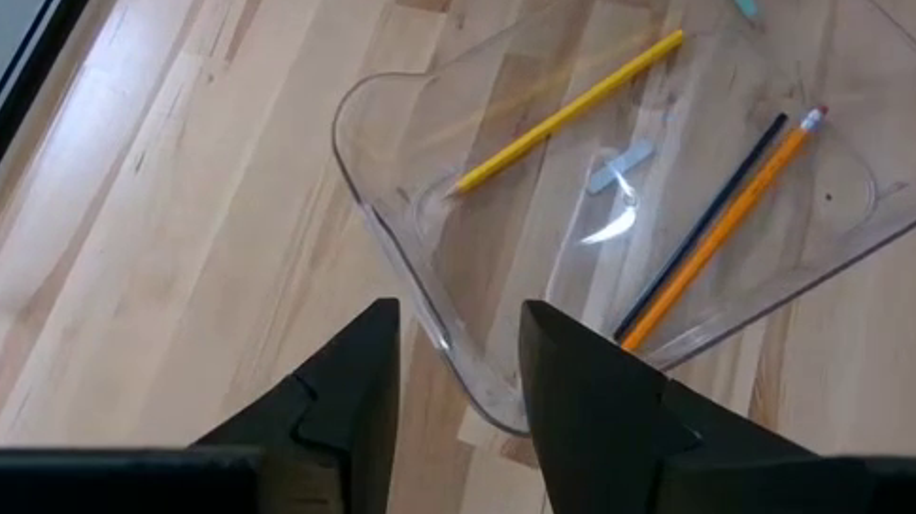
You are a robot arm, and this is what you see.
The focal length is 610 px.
What lateral offset do the fingertips have to make up to be aligned with the dark thin stick in inches? Reply in plain English. Answer: Laterally, the dark thin stick lies away from the gripper tips by 6.2 inches to the right.
What's the left-right separation from the fingertips to the yellow pencil seen at (x=671, y=40) in inches? Reply in plain English. Answer: The lateral shift required before the jaws line up with the yellow pencil seen at (x=671, y=40) is 5.6 inches to the right.
How far must the jaws travel forward to reach the level of the dark thin stick in inches? Reply in plain English. Answer: In the pointing direction, the distance still to close between the jaws and the dark thin stick is 8.8 inches.
How far forward until the jaws are level with the yellow pencil seen at (x=671, y=40) in inches? Reply in plain English. Answer: The yellow pencil seen at (x=671, y=40) lies ahead of the gripper tips, along the gripper axis, by 11.1 inches.
